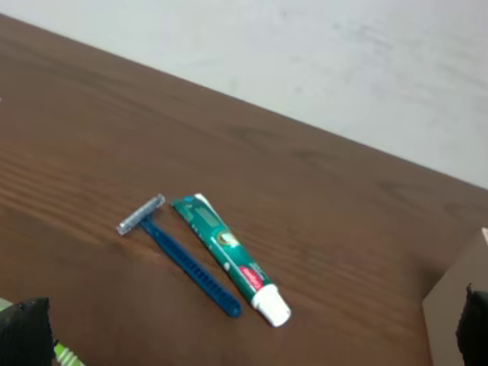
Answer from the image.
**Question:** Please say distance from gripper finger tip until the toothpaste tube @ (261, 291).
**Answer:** approx. 21.7cm

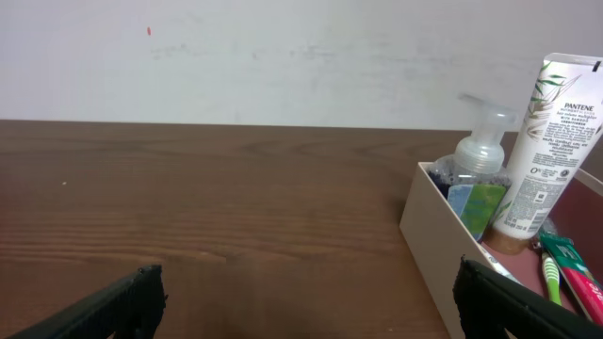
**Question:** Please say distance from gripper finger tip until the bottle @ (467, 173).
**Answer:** approx. 25.1cm

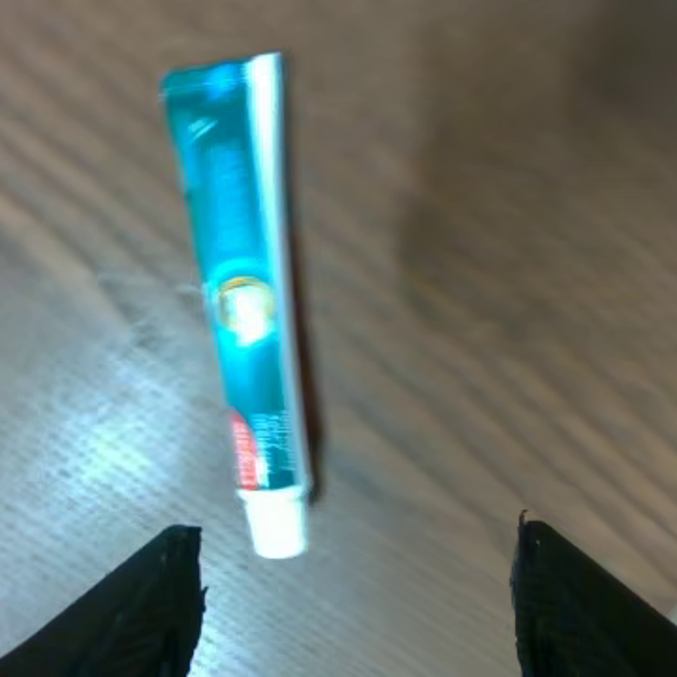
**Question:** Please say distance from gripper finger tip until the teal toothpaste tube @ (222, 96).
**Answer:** approx. 13.0cm

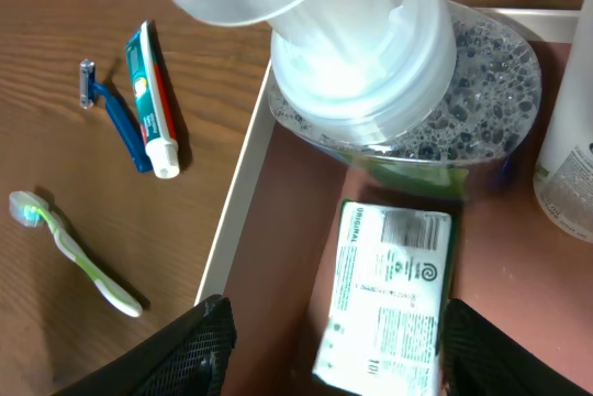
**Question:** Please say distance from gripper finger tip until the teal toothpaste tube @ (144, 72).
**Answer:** approx. 26.4cm

